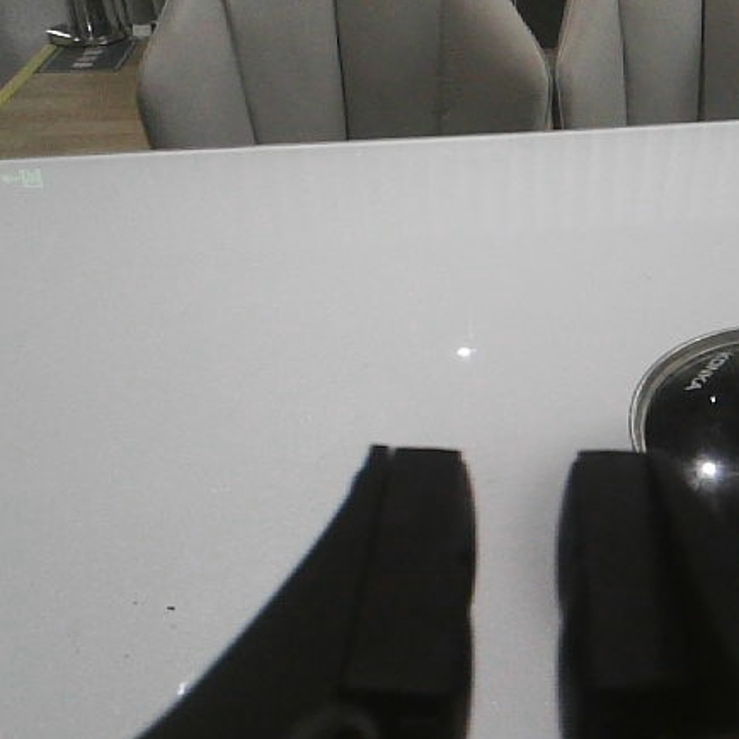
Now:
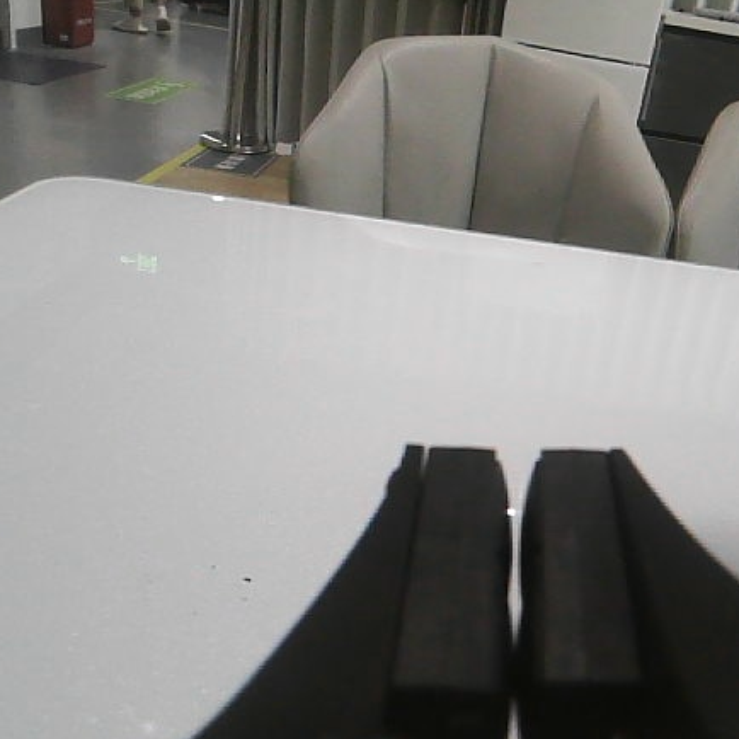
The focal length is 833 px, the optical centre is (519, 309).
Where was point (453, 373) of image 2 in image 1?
[344, 320]
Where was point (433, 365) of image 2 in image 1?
[322, 315]
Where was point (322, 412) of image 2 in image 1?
[217, 399]
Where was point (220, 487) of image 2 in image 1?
[127, 509]
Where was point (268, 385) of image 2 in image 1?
[156, 380]
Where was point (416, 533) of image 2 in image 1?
on the gripper
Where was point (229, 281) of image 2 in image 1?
[94, 263]
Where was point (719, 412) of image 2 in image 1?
[608, 303]
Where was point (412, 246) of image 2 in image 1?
[283, 172]
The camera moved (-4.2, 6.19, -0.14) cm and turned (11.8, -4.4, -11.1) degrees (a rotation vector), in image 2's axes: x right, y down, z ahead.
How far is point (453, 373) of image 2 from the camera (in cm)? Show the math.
In image 1: (344, 320)
Lens distortion: small
Corrected for the turn = (344, 320) rotated by (-11.8, 4.4, 11.1) degrees = (391, 464)
Parallax in y = 464 - 373 = 91 px
Pixels from centre = 464 - 309 = 155 px
Depth = (focal length * move down - pixels from centre * move ahead) / parallax = (833 * 6.19 - 155 * (-0.14)) / 91 = (5156.27 - (-21.7)) / 91 = 5177.97 / 91 = 56.9 cm
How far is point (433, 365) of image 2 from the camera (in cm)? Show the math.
In image 1: (322, 315)
Lens distortion: small
Corrected for the turn = (322, 315) rotated by (-11.8, 4.4, 11.1) degrees = (371, 454)
Parallax in y = 454 - 365 = 89 px
Pixels from centre = 454 - 309 = 145 px
Depth = (focal length * move down - pixels from centre * move ahead) / parallax = (833 * 6.19 - 145 * (-0.14)) / 89 = (5156.27 - (-20.3)) / 89 = 5176.57 / 89 = 58.2 cm
